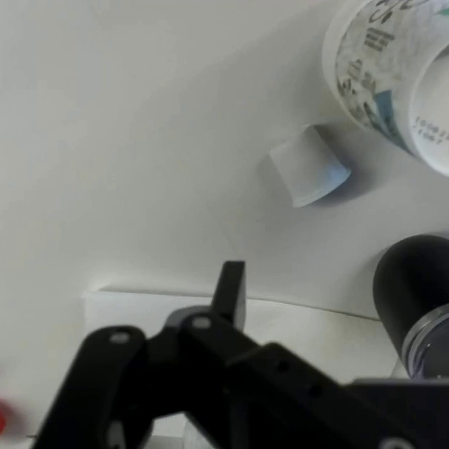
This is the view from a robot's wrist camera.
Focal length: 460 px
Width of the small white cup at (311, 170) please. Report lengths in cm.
Somewhere near 4.1 centimetres.
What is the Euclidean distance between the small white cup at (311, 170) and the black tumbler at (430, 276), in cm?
Estimated: 11.6 centimetres.
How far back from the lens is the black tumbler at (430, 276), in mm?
Maybe 332 millimetres.
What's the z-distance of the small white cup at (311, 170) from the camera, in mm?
Roughly 319 millimetres.
